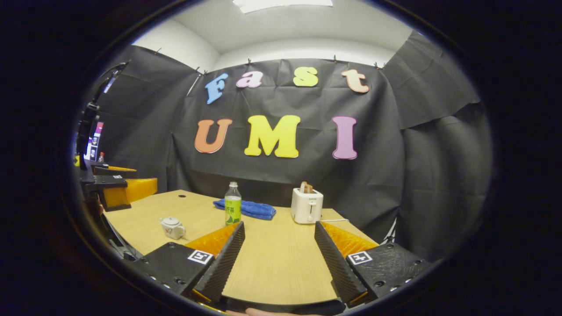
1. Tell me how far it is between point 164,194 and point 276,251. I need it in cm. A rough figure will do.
93 cm.
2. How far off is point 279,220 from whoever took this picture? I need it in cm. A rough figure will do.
64 cm.
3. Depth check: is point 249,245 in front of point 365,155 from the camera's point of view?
Yes.
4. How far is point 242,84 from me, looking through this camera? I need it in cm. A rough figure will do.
106 cm.
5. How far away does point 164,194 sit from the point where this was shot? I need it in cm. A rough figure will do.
74 cm.
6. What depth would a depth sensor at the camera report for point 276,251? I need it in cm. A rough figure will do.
35 cm.
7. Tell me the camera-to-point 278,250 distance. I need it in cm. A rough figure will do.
36 cm.
